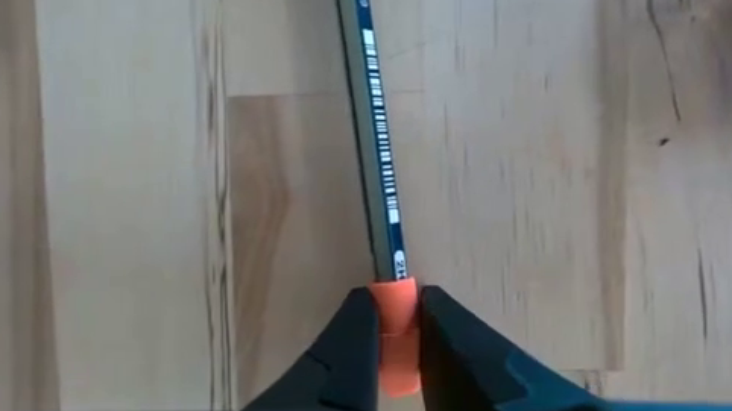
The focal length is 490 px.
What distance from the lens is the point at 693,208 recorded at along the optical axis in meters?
0.102

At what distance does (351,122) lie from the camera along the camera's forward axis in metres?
0.104

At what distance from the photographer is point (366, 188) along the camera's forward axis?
0.099 meters

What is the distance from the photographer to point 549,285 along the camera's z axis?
104 millimetres

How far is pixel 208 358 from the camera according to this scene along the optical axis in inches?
4.23

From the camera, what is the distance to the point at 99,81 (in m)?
0.106

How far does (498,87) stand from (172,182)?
0.236 feet

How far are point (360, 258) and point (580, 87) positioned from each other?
57 mm

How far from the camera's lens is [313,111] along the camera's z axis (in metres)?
0.104

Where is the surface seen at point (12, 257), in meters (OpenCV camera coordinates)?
(-0.080, 0.012, 0.108)

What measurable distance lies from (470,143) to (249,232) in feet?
0.165

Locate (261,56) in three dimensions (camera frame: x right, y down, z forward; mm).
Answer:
(-22, -31, 104)

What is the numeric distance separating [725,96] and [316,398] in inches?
3.91

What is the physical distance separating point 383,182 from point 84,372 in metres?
0.081

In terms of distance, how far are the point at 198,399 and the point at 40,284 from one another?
44mm

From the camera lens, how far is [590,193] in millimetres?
103

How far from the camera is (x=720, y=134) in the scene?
10.1 centimetres

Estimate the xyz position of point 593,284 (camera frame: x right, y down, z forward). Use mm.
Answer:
(48, 17, 104)
